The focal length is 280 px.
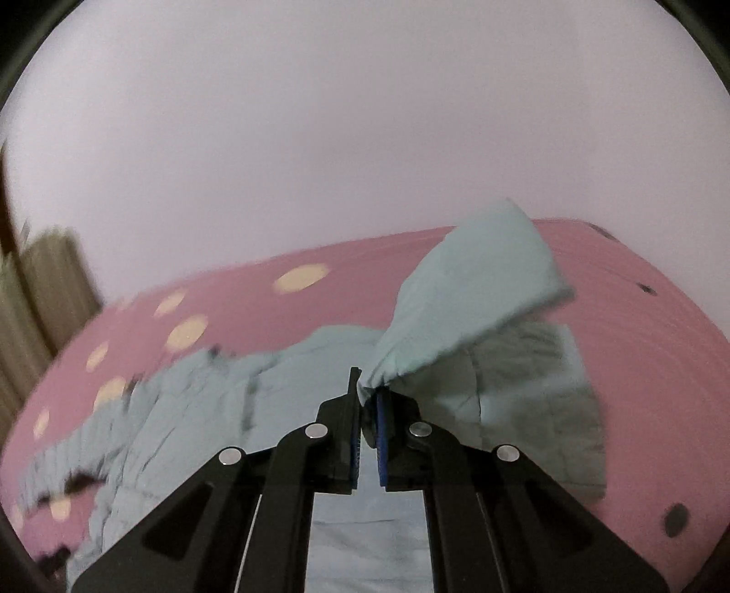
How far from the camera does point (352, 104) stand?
20.03 inches

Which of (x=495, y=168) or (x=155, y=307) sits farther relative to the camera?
(x=155, y=307)

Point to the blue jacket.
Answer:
[461, 314]

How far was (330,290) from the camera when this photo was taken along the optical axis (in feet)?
1.777

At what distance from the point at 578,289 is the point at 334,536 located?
20.15 inches

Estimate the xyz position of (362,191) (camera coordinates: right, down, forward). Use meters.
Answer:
(-0.014, -0.272, 0.628)

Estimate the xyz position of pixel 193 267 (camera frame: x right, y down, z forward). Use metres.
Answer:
(-0.558, -0.121, 0.758)

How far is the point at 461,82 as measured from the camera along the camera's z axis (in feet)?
1.494

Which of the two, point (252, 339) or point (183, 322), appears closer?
point (252, 339)

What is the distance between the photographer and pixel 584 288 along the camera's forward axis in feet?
1.284

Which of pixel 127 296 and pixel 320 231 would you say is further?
pixel 127 296

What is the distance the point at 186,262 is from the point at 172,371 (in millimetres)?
475

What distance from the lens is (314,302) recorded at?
0.519 meters

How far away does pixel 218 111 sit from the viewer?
0.503m

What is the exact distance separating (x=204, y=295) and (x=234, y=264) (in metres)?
0.140

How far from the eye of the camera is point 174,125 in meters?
0.508

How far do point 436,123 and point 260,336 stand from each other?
0.585 metres

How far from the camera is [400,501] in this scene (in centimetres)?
20.4
